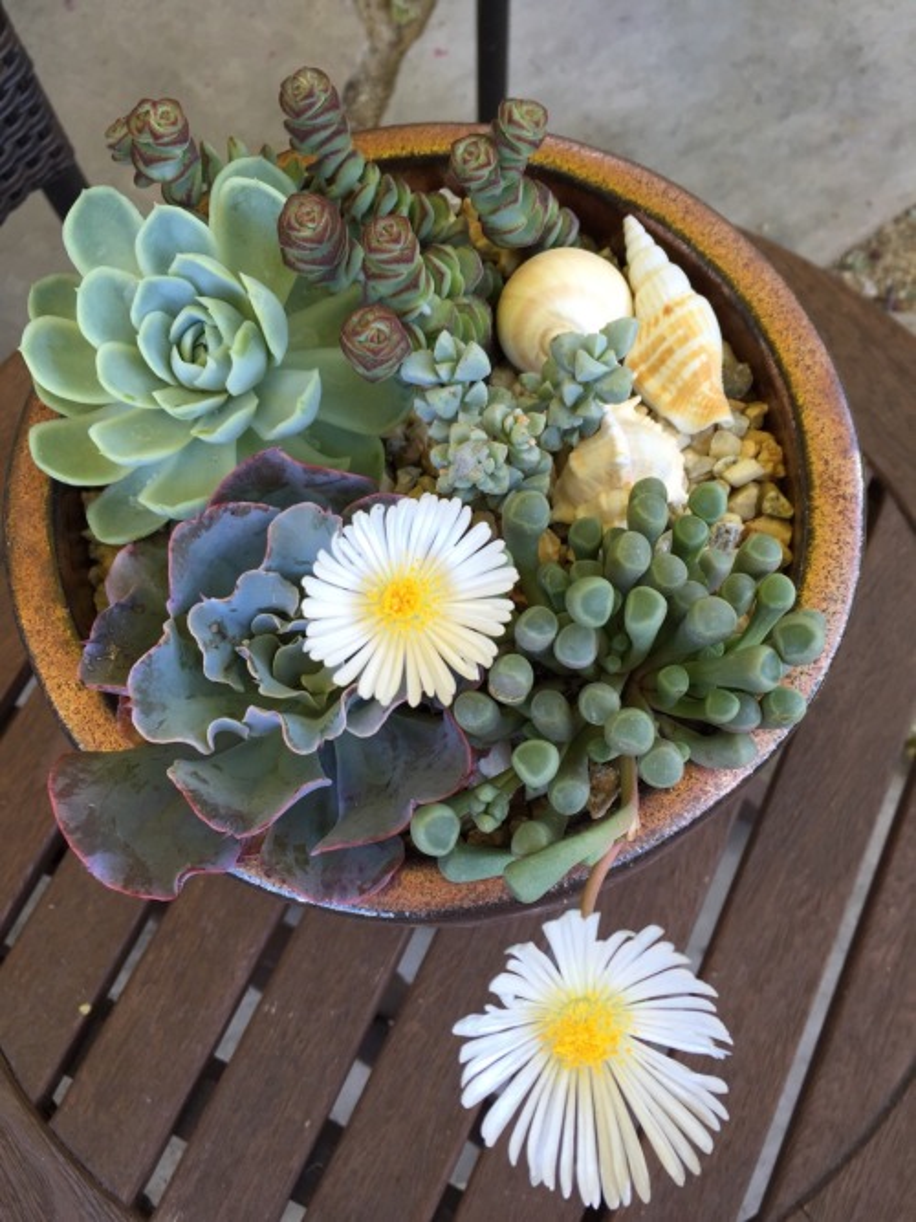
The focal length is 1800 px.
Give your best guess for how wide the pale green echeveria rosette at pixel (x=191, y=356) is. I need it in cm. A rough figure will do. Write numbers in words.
eleven centimetres

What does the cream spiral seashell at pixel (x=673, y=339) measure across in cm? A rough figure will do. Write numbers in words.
three centimetres

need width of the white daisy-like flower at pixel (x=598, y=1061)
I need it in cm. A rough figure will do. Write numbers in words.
seven centimetres

